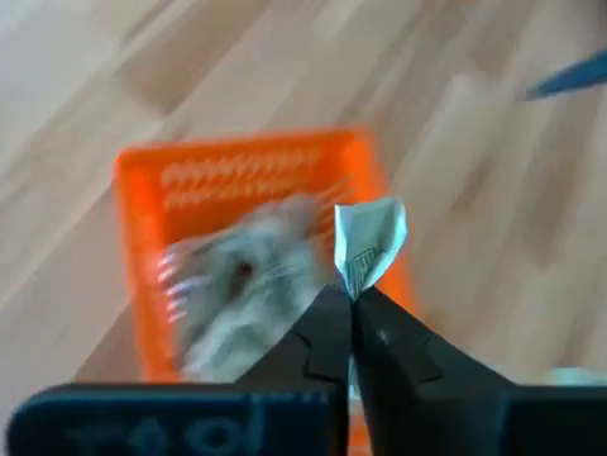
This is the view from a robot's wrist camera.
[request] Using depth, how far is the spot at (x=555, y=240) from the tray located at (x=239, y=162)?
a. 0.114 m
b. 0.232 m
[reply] b.
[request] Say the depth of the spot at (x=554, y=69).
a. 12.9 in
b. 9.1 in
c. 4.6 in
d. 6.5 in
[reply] a.
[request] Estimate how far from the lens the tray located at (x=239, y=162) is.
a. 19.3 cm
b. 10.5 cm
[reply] a.
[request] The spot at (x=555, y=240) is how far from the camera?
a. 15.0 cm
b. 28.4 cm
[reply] b.
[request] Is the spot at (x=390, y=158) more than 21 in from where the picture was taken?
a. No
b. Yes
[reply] a.
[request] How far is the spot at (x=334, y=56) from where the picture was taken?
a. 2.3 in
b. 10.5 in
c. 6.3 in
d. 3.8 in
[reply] b.
